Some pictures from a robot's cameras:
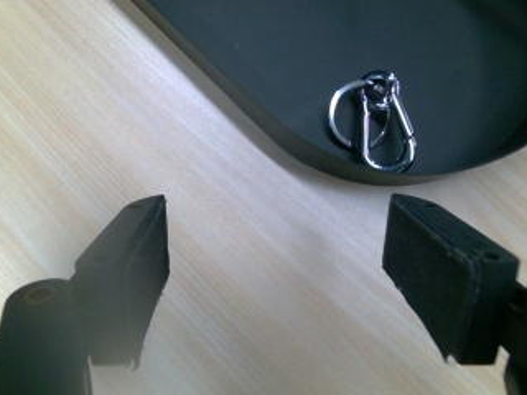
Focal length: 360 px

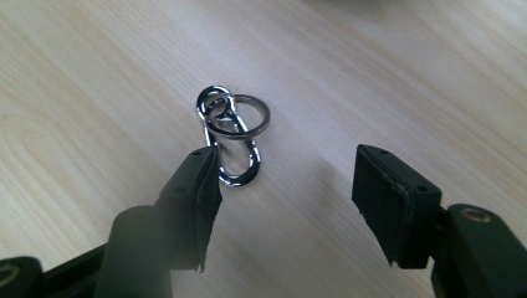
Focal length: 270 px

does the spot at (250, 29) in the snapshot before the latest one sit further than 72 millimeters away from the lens yes
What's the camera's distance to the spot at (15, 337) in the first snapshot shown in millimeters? I'd estimate 54 millimeters.
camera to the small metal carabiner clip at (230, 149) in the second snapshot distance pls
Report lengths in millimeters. The camera is 131 millimeters from the small metal carabiner clip at (230, 149) in the second snapshot.
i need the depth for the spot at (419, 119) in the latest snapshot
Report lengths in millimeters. 132 millimeters.
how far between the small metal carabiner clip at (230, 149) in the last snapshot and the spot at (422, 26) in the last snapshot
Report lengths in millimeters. Best guess: 117 millimeters.
